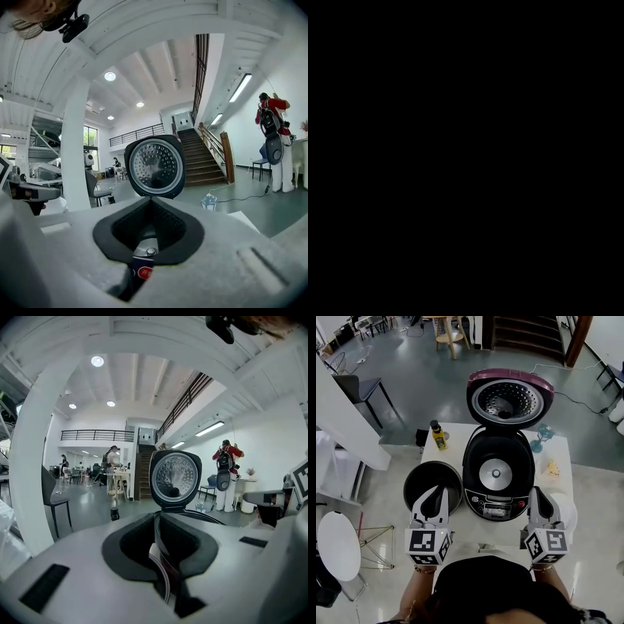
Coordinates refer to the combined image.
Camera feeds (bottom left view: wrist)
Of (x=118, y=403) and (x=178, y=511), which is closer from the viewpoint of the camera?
(x=178, y=511)

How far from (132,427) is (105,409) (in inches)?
88.71

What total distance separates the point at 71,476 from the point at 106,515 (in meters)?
3.556

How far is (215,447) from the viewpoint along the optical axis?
8.999 ft

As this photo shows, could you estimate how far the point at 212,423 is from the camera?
2464 millimetres

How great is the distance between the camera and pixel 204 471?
3.207 meters

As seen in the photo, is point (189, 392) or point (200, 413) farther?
point (189, 392)

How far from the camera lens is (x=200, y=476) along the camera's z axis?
1.411 feet

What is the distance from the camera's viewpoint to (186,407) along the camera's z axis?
8.420 feet

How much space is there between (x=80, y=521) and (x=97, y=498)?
1.166m

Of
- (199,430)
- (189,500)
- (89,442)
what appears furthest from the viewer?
(89,442)

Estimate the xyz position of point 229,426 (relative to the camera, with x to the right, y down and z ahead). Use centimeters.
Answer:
(234.3, -136.3, 216.8)

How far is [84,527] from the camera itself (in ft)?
3.282

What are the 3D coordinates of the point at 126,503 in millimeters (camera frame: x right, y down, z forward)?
(-676, 840, 2123)

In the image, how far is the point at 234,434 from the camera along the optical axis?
6.699 feet

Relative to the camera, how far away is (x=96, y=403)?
15.322 ft

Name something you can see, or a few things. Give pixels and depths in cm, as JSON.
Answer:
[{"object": "lid", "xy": [173, 476], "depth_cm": 41.4}]

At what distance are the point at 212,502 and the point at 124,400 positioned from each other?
7.343m
